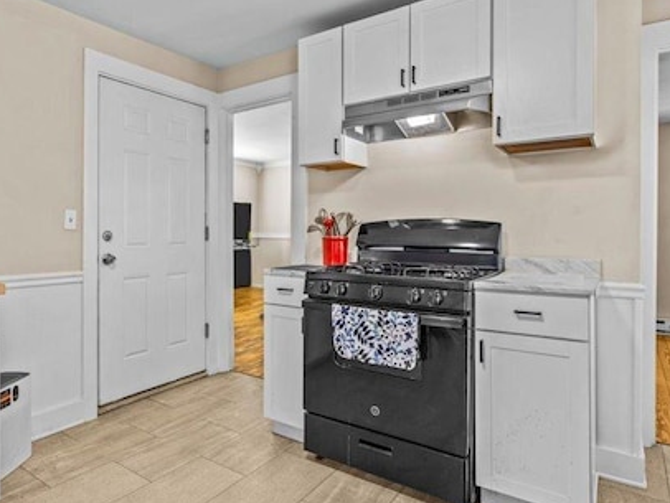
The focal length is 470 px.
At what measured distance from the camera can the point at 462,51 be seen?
7.88 feet

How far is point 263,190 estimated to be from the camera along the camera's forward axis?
346 inches

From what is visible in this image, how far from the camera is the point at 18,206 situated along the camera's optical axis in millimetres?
2320

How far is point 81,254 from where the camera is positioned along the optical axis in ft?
8.70

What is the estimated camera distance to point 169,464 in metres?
2.25

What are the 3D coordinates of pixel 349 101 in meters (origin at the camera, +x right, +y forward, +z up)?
(0.06, 2.72, 0.87)

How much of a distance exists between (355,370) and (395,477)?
1.56ft

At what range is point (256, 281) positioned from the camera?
339 inches

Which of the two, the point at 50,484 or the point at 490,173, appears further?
the point at 490,173

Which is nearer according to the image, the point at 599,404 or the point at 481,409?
the point at 481,409

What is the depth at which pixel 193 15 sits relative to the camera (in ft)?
8.84

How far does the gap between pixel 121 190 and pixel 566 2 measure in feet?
8.57

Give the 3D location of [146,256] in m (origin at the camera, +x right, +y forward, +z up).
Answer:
(-1.32, 3.08, -0.03)

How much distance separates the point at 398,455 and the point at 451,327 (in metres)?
0.63

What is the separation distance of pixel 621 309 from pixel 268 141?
5.28 meters

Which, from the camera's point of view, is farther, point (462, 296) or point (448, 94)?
point (448, 94)

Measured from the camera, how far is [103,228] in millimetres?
2780

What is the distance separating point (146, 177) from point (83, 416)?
1.57 m

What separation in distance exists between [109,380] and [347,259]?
1692 millimetres

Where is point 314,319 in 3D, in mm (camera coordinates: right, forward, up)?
(-119, 2338, -331)

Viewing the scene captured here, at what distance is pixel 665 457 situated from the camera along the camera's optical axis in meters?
2.65
